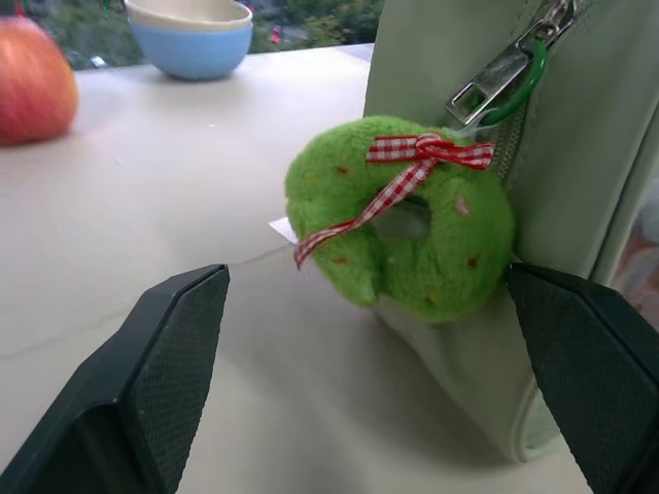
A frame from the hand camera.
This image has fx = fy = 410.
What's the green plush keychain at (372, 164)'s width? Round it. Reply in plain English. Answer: Edge to edge, the green plush keychain at (372, 164) spans 7 centimetres.
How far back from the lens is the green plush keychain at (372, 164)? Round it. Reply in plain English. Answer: The z-distance from the camera to the green plush keychain at (372, 164) is 11 centimetres.
